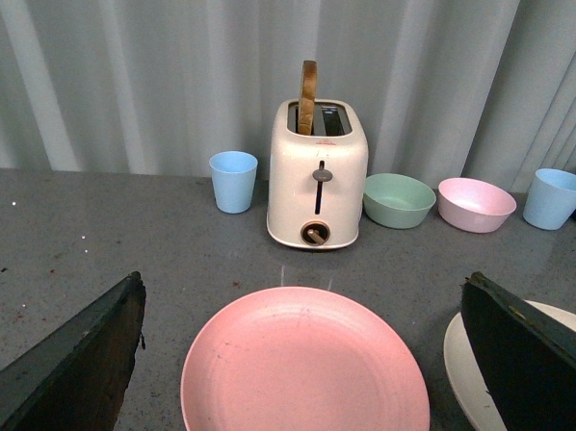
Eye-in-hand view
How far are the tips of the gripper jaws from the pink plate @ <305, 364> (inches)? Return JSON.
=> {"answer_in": 13.3}
